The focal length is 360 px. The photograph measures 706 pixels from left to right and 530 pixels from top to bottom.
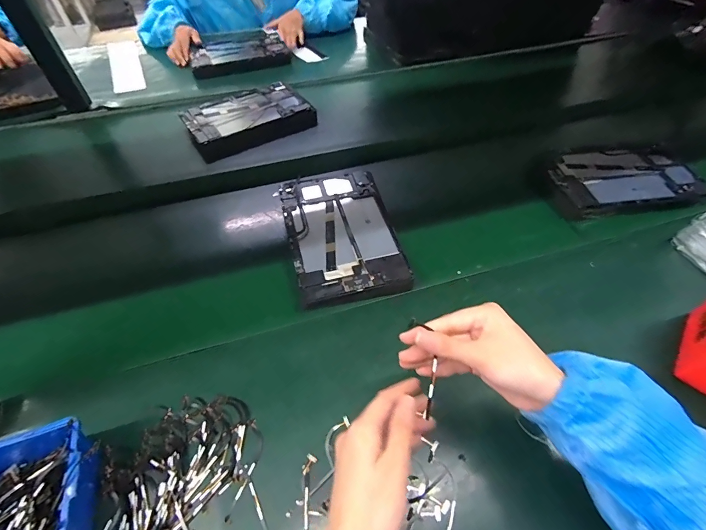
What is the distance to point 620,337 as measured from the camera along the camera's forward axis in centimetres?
53.5

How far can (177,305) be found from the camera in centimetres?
44.6

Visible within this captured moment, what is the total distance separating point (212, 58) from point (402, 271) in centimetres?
77.9

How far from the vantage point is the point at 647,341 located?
0.523m

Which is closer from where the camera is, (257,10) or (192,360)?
(192,360)

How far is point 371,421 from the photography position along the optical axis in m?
0.276

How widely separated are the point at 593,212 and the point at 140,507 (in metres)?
0.691

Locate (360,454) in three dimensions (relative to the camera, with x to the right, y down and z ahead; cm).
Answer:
(0.6, 13.6, 25.7)

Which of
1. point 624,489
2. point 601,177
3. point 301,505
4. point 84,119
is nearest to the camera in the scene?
point 624,489

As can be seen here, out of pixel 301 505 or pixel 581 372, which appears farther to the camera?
pixel 301 505

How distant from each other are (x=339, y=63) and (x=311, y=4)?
198 millimetres

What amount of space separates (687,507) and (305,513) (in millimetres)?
289

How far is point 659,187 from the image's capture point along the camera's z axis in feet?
1.907

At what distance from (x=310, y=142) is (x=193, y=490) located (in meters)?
0.626

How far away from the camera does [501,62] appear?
3.186 ft

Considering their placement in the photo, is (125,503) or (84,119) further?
(84,119)

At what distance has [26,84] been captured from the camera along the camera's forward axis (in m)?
0.819

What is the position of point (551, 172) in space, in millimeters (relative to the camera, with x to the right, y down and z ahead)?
(340, -159, 612)

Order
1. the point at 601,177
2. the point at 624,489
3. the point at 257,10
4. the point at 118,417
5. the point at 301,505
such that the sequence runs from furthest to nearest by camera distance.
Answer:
the point at 257,10
the point at 601,177
the point at 118,417
the point at 301,505
the point at 624,489

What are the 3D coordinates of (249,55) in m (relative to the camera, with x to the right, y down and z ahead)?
(-0.257, -0.522, 0.892)

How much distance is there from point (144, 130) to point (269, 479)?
807 mm

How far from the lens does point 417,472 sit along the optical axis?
13.78 inches

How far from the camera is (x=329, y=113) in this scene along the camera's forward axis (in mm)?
941
